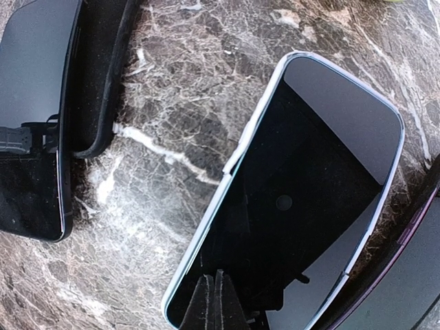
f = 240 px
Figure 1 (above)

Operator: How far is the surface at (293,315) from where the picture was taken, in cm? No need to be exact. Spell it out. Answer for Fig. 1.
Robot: ten centimetres
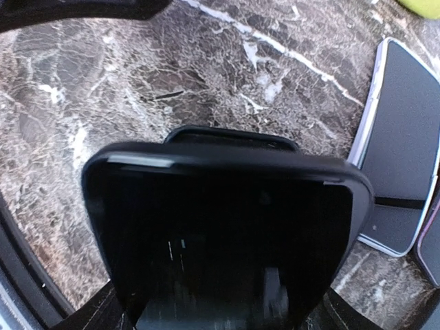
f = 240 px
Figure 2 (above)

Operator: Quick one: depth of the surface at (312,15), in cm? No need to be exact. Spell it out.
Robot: fourteen centimetres
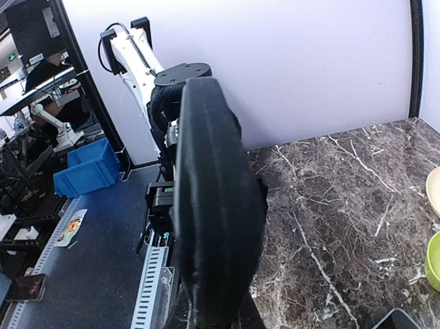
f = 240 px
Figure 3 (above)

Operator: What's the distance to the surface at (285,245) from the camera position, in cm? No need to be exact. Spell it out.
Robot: forty-one centimetres
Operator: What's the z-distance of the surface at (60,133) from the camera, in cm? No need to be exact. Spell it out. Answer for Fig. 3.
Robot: one hundred eleven centimetres
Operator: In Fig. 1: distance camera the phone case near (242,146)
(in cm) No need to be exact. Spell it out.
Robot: nine centimetres
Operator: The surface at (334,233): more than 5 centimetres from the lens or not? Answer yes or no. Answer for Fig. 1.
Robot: yes
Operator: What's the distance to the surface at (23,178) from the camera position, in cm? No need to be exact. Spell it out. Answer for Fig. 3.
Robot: two hundred fifty-eight centimetres
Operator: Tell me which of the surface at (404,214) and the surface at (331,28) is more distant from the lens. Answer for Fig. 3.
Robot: the surface at (331,28)
